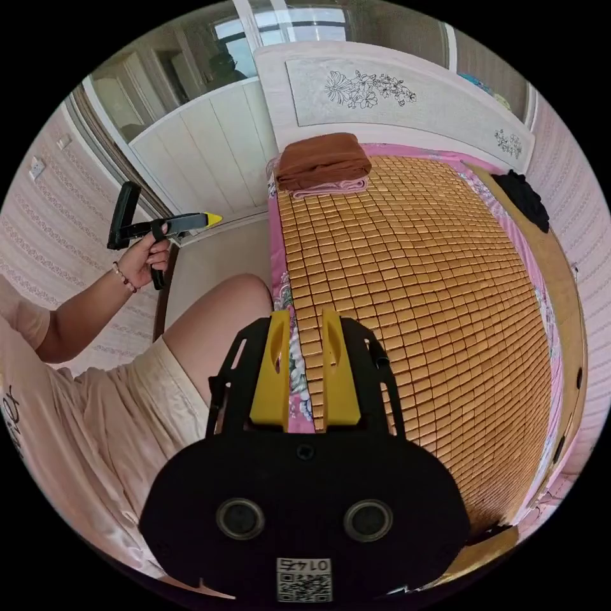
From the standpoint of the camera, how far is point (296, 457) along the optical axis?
4.3 centimetres

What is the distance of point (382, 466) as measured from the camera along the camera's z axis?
39 mm

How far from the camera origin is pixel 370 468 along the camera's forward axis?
3.9 cm

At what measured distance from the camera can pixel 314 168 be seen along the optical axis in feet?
1.468

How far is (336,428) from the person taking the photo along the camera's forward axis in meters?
0.058

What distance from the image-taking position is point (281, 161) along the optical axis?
511 millimetres

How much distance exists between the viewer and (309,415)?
0.277 m

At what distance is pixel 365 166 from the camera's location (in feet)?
1.407

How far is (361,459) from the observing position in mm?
41
